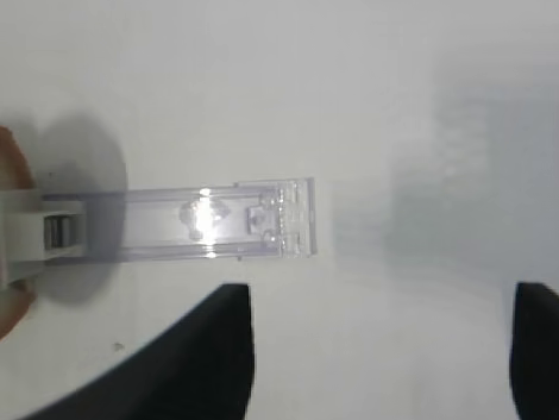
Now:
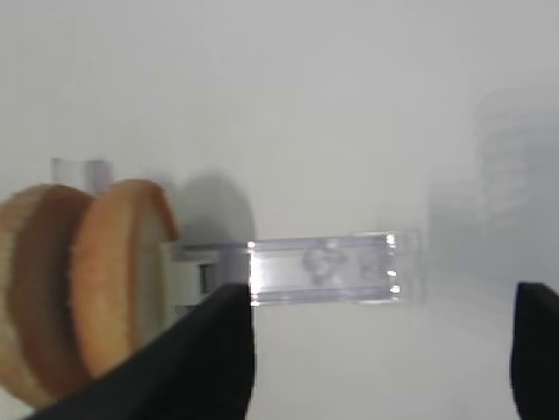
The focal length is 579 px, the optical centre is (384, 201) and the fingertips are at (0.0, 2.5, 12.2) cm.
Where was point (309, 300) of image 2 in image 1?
[186, 256]
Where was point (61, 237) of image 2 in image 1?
out of view
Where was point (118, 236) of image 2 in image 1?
out of view
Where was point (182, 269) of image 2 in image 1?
[25, 220]
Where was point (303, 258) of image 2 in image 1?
[180, 210]
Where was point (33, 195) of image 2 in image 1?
out of view
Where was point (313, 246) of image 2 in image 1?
[192, 197]
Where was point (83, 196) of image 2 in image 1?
out of view
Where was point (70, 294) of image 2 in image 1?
out of view
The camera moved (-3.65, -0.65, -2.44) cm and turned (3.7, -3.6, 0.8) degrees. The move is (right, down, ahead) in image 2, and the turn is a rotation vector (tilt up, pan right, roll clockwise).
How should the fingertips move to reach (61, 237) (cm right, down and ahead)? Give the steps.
In image 1: out of view, so can't triangulate
Estimated depth: about 24.0 cm
Right of the camera: about -13.2 cm
Down from the camera: about 1.5 cm
Offset = (right, down, depth) - fingertips = (-13.2, 1.5, 24.0) - (0.0, 2.5, 12.2) = (-13.2, -1.0, 11.8) cm
Between the fingers? no
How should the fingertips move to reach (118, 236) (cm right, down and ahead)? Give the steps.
In image 1: out of view, so can't triangulate
Estimated depth: about 22.6 cm
Right of the camera = (x - centre x) * depth / focal length = (118 - 384) * 22.6 / 579 = -10.4 cm
Down from the camera = (y - centre y) * depth / focal length = (236 - 201) * 22.6 / 579 = 1.4 cm
Offset = (right, down, depth) - fingertips = (-10.4, 1.4, 22.6) - (0.0, 2.5, 12.2) = (-10.4, -1.1, 10.4) cm
Between the fingers? no
